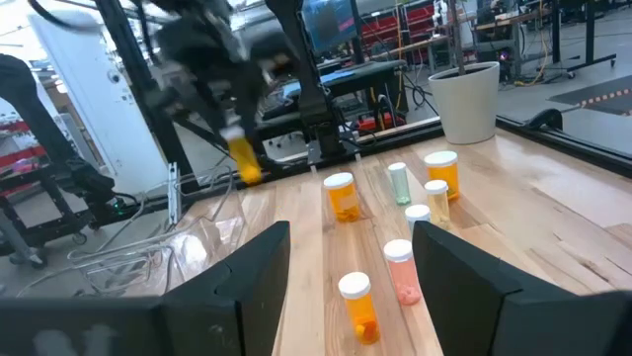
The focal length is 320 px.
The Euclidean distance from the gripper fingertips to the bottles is 443 mm.
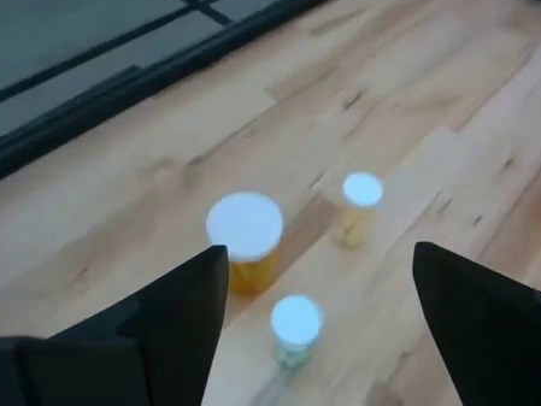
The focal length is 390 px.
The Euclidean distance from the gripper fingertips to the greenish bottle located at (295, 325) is 105 mm.
